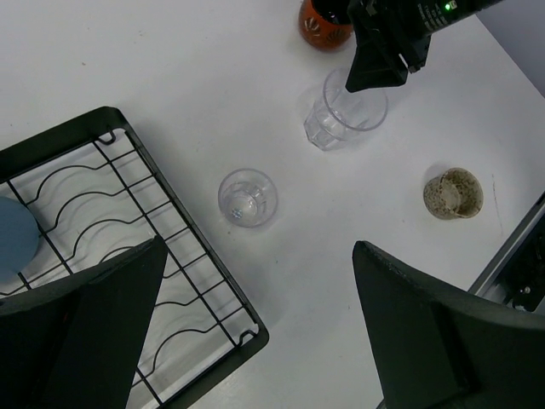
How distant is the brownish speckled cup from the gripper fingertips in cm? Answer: Roughly 44.4 centimeters.
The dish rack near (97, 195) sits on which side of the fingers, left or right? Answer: It's left for the dish rack.
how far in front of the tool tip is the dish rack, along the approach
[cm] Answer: About 16.2 centimeters.
